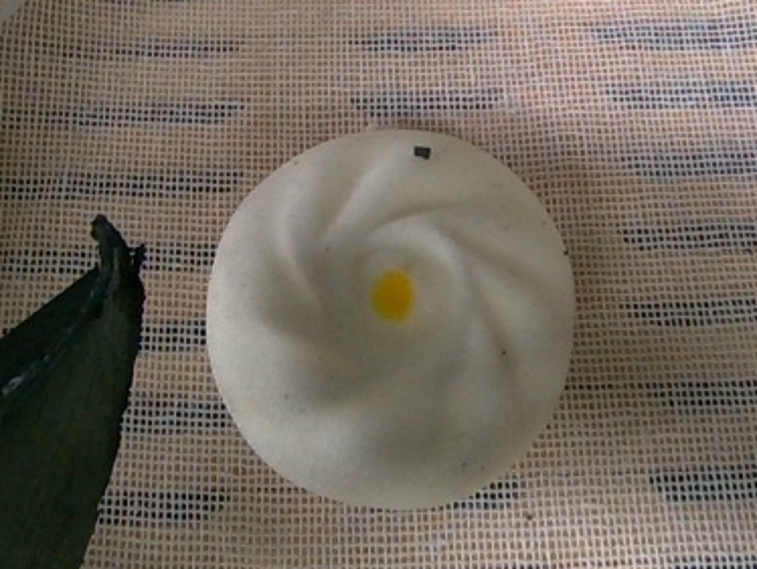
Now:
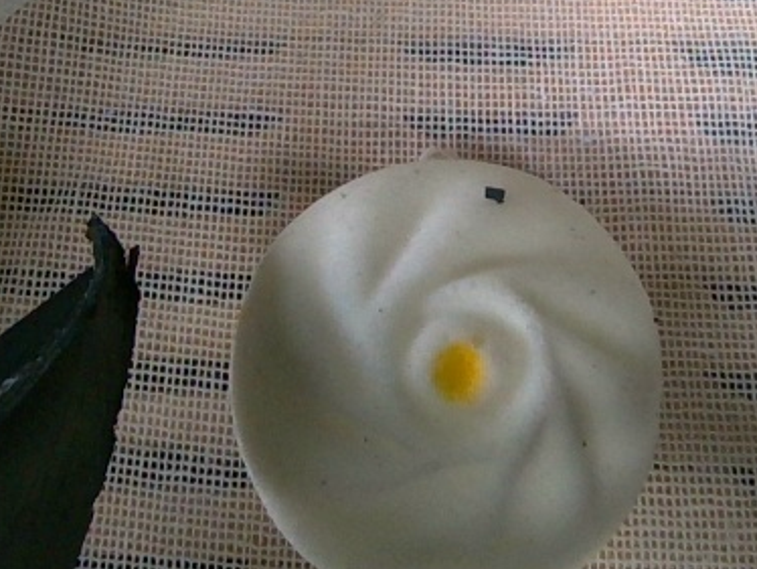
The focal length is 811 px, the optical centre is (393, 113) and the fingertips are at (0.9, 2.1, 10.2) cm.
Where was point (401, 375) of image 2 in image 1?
[346, 301]
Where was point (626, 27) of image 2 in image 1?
[542, 12]
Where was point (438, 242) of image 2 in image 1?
[375, 192]
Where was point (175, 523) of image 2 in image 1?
[164, 461]
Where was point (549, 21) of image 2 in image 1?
[475, 10]
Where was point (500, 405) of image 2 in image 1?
[430, 321]
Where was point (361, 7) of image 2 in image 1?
[309, 6]
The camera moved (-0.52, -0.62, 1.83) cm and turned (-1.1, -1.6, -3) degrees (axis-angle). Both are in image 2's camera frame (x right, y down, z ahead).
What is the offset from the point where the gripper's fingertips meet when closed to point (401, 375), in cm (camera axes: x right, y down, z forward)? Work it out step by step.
Match in image 1: (346, 301)
Lens distortion: small
Without the rotation = (346, 301) rotated by (1.1, 1.6, 3) degrees = (360, 282)
Parallax in y = 282 − 375 = -93 px
Pixels from centre = 282 − 113 = 169 px
Depth = (focal length × move down − pixels from centre × move ahead) ÷ parallax = (811 × (-0.62) − 169 × 1.83) ÷ (-93) = (-502.82 − 309.27) ÷ (-93) = -812.09 ÷ (-93) = 8.7 cm
Right of the camera = (x − centre x) × depth ÷ focal length = (401 − 393) × 8.7 ÷ 811 = 0.1 cm
Down from the camera = (y − centre y) × depth ÷ focal length = (375 − 113) × 8.7 ÷ 811 = 2.8 cm
Offset = (right, down, depth) − fingertips = (0.1, 2.8, 8.7) − (0.9, 2.1, 10.2) = (-0.8, 0.7, -1.5) cm
Between the fingers? yes
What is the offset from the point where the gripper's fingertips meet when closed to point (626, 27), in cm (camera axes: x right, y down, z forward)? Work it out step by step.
Match in image 1: (542, 12)
Lens distortion: small
Without the rotation = (542, 12) rotated by (1.1, 1.6, 3) degrees = (571, 4)
Parallax in x = 571 − 626 = -55 px
Pixels from centre = 571 − 393 = 178 px
Depth = (focal length × move right − pixels from centre × move ahead) ÷ parallax = (811 × (-0.52) − 178 × 1.83) ÷ (-55) = (-421.72 − 325.74) ÷ (-55) = -747.46 ÷ (-55) = 13.6 cm
Right of the camera = (x − centre x) × depth ÷ focal length = (626 − 393) × 13.6 ÷ 811 = 3.9 cm
Down from the camera = (y − centre y) × depth ÷ focal length = (27 − 113) × 13.6 ÷ 811 = -1.4 cm
Offset = (right, down, depth) − fingertips = (3.9, -1.4, 13.6) − (0.9, 2.1, 10.2) = (3.0, -3.5, 3.4) cm
Between the fingers? no
